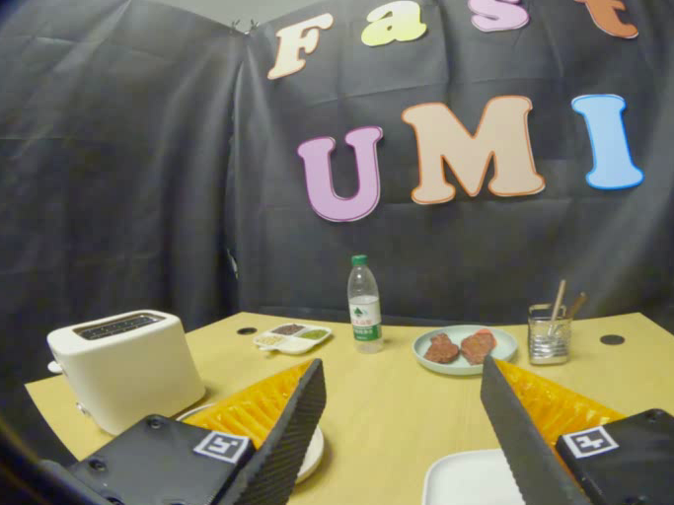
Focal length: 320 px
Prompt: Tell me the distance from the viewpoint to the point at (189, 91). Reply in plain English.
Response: The point at (189, 91) has a depth from the camera of 40.1 in.

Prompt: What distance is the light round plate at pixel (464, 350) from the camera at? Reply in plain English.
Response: The distance between the lens and the light round plate at pixel (464, 350) is 22.9 in.

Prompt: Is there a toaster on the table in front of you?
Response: Yes, on the left.

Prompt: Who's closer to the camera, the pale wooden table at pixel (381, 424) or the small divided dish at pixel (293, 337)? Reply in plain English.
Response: From the camera's viewpoint, the closer of the pale wooden table at pixel (381, 424) and the small divided dish at pixel (293, 337) is the pale wooden table.

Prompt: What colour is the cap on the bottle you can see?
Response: Green.

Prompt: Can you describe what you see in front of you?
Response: I see my gripper's two fingers over a light wooden table with a toaster, a bottle, plates and dishes, in front of a black backdrop with colourful letters.

